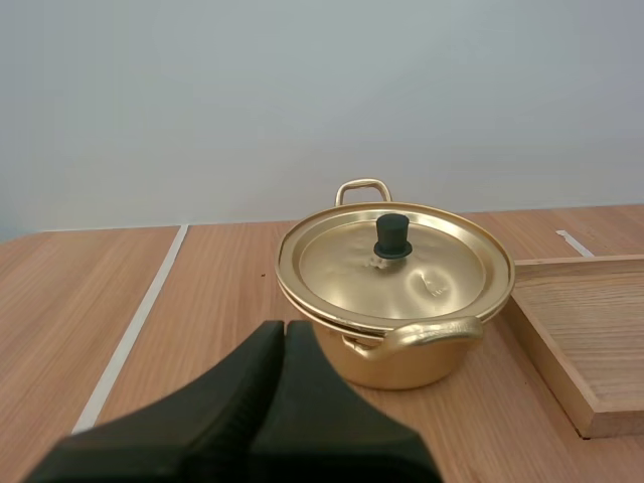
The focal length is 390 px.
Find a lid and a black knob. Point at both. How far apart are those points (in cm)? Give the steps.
Lid: at (378, 267), depth ≈ 26.7 cm
Black knob: at (392, 225), depth ≈ 26.9 cm
Gap in the image plane ≈ 3.0 cm
Depth gap = 26.9 − 26.7 = 0.2 cm
Straight-line distance = √(gap in the image plane² + depth gap²) = √(3.0² + 0.2²) = 3.0 cm
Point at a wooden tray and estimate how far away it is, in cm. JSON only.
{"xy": [576, 309], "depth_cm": 32.3}
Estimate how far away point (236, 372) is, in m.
0.084
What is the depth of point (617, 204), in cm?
50.7
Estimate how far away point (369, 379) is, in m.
0.255
